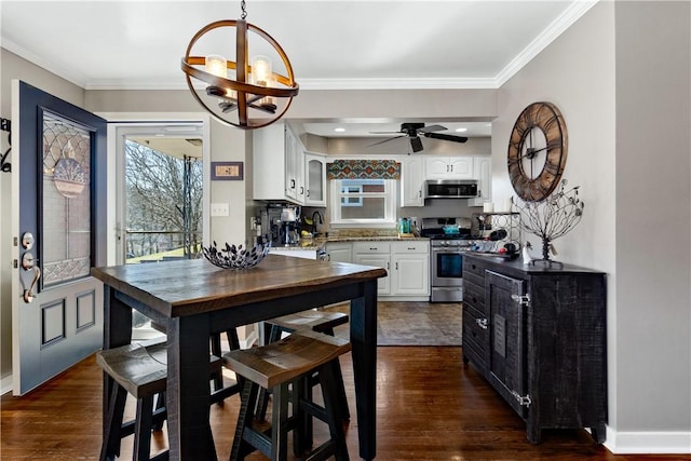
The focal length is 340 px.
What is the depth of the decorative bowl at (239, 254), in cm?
159.5
